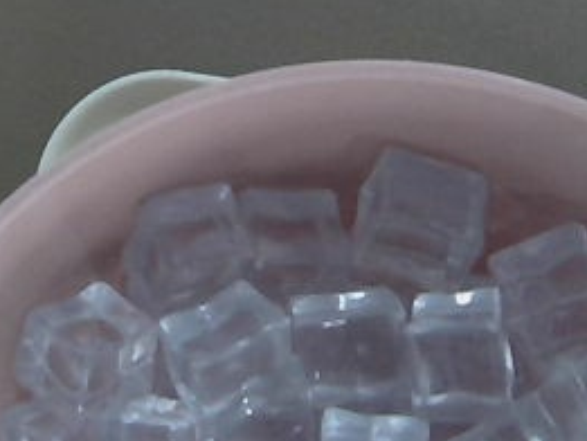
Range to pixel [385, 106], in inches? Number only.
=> 8.1
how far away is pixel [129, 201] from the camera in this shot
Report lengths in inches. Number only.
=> 8.8
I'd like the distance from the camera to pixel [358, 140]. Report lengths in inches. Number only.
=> 8.8
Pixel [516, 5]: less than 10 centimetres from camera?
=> no
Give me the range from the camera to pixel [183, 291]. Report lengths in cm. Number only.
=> 23.3
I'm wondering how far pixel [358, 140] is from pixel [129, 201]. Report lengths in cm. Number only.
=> 5.1
